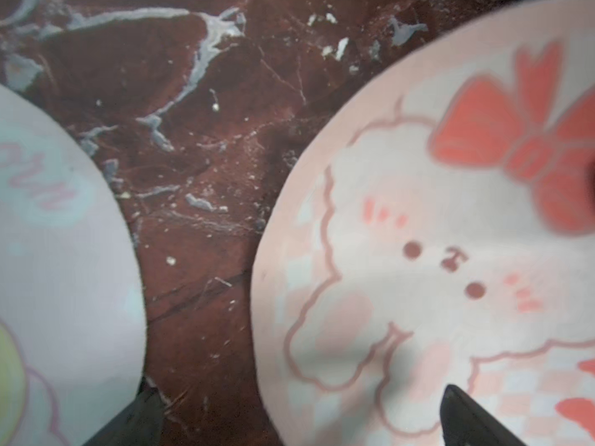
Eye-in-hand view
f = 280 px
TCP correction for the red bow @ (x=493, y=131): right 54 millimeters, then up 77 millimeters
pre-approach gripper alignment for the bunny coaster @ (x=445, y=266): right 50 millimeters, then up 35 millimeters
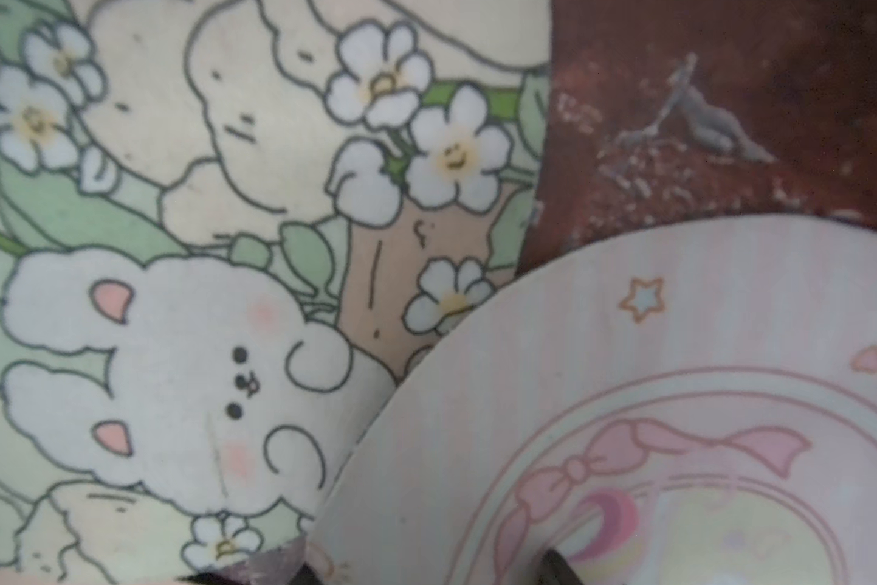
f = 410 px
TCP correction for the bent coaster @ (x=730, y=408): right 61 millimeters, then up 39 millimeters
